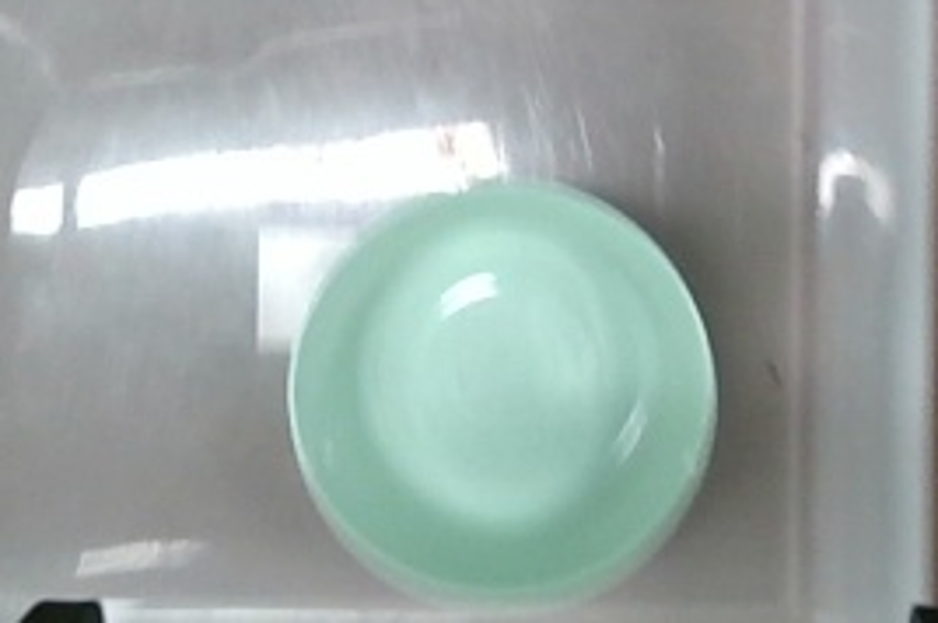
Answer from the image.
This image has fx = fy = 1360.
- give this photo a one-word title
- emptiness
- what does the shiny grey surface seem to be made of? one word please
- metal
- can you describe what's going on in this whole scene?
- a round, pale green dish sits empty on a shiny grey surface, seen from above. bright light reflects off the surface, and there's a pale square patch partly hidden by the dish. small black shapes poke in at the bottom corners.
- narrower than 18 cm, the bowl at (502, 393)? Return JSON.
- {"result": true}
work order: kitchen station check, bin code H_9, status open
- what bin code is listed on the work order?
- the bin code listed is H_9.
